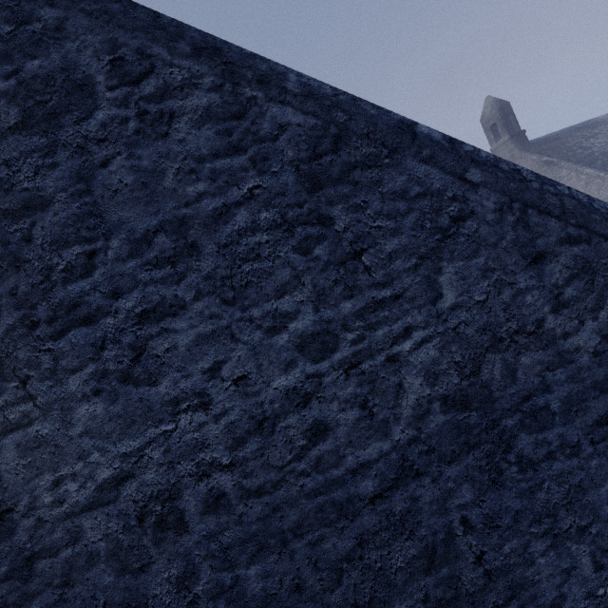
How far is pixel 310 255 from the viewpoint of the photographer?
1.73 m

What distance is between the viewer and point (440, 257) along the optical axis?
5.88 feet

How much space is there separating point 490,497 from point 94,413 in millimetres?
2248

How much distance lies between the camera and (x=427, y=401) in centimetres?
175

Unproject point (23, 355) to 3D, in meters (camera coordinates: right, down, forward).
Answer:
(-1.46, 0.27, 1.58)

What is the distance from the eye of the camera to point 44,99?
1654 mm

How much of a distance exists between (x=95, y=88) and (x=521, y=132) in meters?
28.0

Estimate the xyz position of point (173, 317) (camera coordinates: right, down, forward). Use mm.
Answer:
(-708, 75, 1647)

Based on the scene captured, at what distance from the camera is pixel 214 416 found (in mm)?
1639

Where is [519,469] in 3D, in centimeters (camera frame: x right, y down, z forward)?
(126, 97, 178)

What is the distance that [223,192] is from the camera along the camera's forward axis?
1.71 metres

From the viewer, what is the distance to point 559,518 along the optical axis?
1785 mm

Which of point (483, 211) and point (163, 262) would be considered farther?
point (483, 211)

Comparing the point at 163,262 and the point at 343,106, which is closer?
the point at 163,262

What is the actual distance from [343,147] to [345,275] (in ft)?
2.46

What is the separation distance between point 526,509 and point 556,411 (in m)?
0.59

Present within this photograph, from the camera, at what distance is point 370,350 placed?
1.73 m

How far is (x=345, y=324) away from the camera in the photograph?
1724 mm

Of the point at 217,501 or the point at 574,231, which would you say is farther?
the point at 574,231

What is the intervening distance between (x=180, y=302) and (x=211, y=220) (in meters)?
0.48

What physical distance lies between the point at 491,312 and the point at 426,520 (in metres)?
1.25
